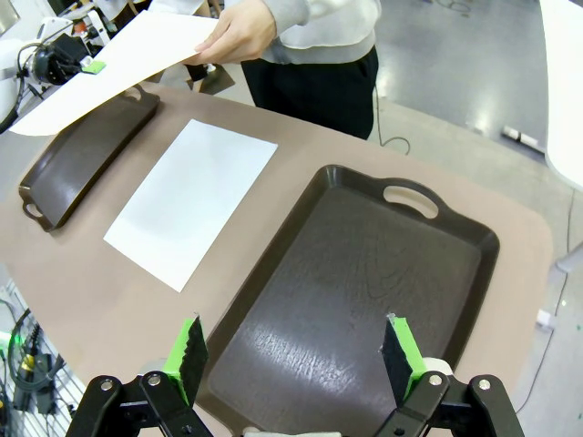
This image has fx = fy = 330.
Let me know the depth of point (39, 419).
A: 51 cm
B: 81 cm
A: 51 cm
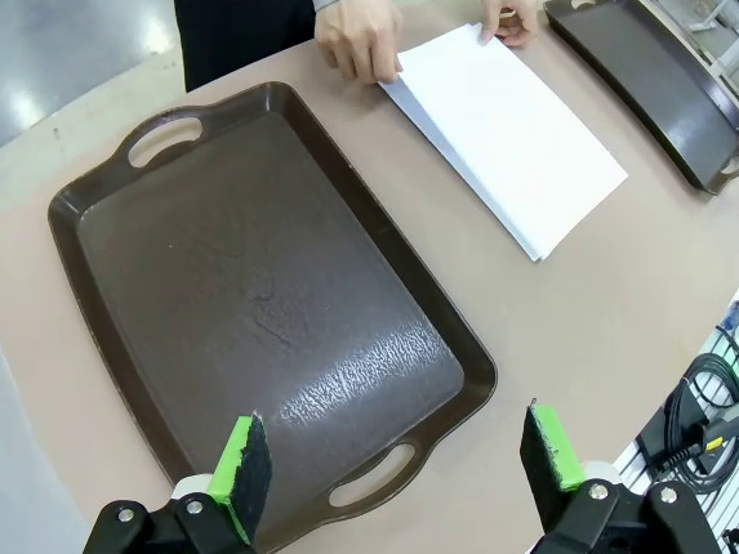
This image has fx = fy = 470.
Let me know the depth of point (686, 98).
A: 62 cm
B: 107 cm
A: 62 cm
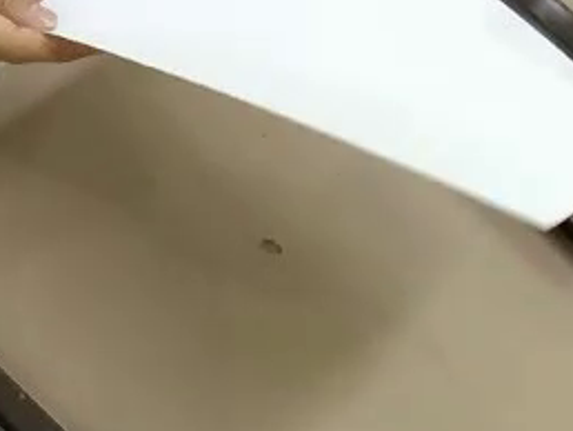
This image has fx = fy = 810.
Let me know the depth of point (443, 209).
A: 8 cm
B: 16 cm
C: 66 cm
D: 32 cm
C: 66 cm
